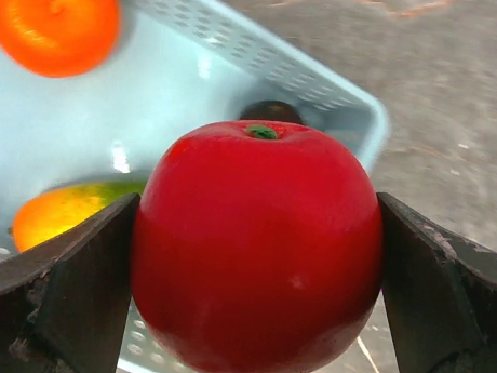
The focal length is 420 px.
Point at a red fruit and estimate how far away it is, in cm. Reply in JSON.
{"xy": [258, 238], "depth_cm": 9.9}
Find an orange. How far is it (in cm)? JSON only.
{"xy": [52, 7], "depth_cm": 24.7}
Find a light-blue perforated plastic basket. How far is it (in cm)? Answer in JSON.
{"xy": [3, 133], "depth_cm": 29.4}
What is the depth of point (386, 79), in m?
0.353
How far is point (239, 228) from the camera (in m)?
0.100
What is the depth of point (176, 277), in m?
0.102
